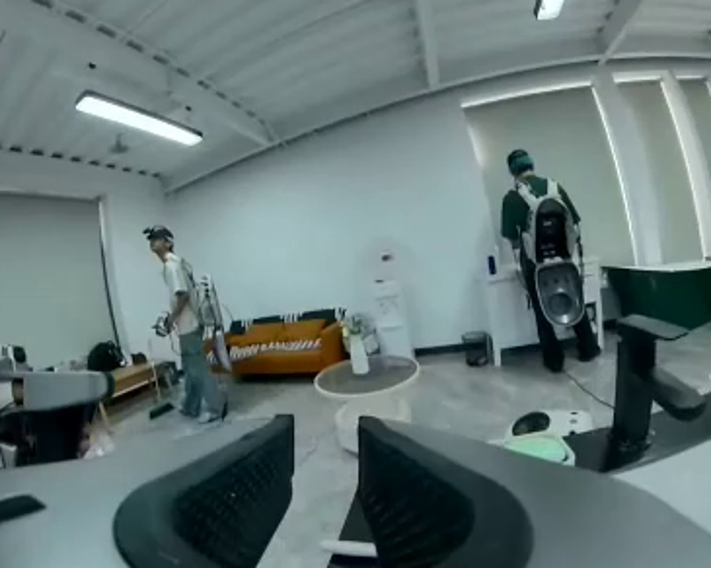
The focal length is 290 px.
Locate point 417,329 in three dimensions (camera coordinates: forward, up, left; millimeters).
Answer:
(3126, -491, -670)

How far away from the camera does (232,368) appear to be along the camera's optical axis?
9.933 ft

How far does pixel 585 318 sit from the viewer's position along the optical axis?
2094 millimetres

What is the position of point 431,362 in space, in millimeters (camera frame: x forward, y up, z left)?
(2905, -794, -771)

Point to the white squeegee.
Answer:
(351, 551)

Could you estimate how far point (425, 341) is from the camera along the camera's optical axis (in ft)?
10.230

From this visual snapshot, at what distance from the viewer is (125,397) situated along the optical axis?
2.776 metres

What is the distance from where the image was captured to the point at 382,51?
2.197 metres

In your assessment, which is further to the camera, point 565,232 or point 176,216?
point 176,216

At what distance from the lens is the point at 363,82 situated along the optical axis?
8.670ft

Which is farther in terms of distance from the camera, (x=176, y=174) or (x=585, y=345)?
(x=176, y=174)

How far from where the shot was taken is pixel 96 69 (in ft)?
4.486

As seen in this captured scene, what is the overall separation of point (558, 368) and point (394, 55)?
118.94 inches

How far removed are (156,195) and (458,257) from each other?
4.097 meters

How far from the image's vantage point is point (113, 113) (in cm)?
152.0

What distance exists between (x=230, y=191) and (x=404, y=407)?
10.910 ft

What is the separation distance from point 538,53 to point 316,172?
8.901 ft

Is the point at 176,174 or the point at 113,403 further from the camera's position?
the point at 176,174
